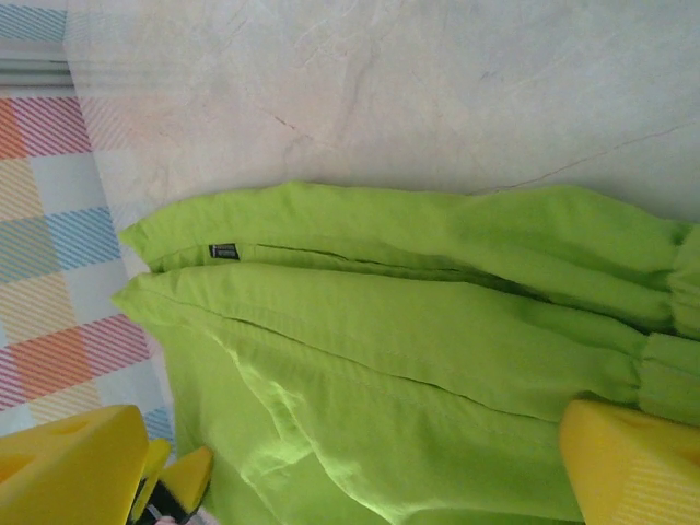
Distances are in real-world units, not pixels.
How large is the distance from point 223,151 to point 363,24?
0.459 ft

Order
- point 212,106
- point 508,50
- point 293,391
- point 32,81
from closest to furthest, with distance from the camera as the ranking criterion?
point 508,50 < point 293,391 < point 212,106 < point 32,81

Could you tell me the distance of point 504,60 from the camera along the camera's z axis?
11.1 cm

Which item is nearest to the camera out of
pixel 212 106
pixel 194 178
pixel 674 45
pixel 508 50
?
pixel 674 45

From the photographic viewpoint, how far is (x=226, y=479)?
43.5 centimetres

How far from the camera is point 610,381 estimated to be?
9.7 cm

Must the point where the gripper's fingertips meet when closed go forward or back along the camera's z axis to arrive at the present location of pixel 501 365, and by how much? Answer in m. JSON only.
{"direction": "forward", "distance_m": 0.021}

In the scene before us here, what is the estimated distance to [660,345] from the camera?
0.088 m

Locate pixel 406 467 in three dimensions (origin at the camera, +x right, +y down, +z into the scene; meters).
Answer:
(0.020, 0.068, 0.142)

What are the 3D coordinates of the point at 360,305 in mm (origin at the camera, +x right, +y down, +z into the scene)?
(6, 15, 159)

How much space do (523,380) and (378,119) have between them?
0.318 ft

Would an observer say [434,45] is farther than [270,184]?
No

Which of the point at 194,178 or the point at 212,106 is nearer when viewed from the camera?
the point at 212,106

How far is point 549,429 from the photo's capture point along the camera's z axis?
11.1cm

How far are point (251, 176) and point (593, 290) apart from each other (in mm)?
186

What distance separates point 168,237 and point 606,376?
331 millimetres

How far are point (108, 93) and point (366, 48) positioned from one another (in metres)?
0.410

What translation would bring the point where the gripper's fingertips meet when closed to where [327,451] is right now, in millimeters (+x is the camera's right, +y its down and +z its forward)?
(-8, 38, 75)

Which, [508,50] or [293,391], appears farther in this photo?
[293,391]

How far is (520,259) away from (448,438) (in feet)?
0.198

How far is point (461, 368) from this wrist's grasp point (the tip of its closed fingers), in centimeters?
4.6

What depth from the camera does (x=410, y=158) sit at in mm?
144

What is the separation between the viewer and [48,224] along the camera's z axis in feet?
2.121

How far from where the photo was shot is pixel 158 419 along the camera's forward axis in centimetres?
72.8

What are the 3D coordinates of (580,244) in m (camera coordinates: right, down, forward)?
(0.055, -0.005, 0.100)

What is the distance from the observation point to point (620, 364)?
9.5cm

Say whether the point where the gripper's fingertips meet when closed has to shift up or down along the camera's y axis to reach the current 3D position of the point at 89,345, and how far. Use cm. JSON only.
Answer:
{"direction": "down", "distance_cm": 9.3}
